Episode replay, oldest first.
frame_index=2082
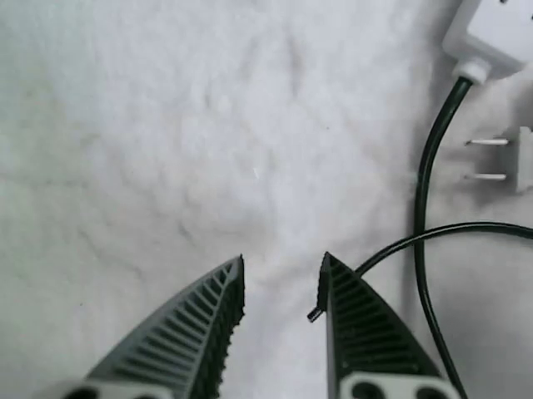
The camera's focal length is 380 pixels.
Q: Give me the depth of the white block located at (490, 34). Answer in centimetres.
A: around 12.6 centimetres
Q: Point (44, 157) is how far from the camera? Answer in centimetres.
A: around 15.9 centimetres
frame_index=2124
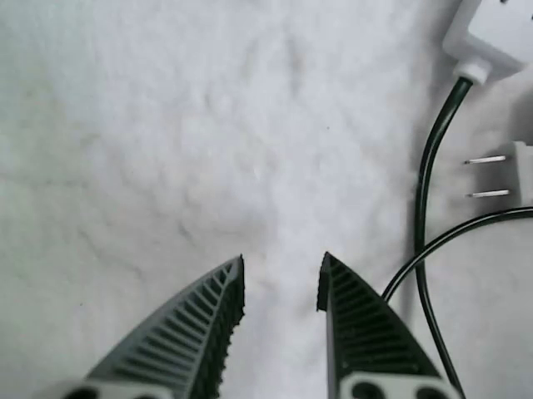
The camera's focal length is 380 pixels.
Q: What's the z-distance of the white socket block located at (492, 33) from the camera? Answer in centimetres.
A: around 12.6 centimetres
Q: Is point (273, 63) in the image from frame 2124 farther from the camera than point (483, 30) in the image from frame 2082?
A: yes
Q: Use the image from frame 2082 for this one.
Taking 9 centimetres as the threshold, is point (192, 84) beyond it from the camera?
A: yes
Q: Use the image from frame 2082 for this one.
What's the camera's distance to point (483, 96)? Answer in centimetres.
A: around 14.7 centimetres
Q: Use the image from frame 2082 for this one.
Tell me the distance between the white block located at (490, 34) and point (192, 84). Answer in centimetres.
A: around 10.9 centimetres
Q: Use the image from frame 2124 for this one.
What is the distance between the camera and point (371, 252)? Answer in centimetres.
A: around 15.3 centimetres
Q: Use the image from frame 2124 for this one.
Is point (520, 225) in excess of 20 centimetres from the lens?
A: no
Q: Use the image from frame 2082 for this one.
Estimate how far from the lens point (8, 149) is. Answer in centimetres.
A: around 16.0 centimetres
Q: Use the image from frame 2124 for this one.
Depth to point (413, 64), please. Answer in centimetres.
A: around 14.8 centimetres
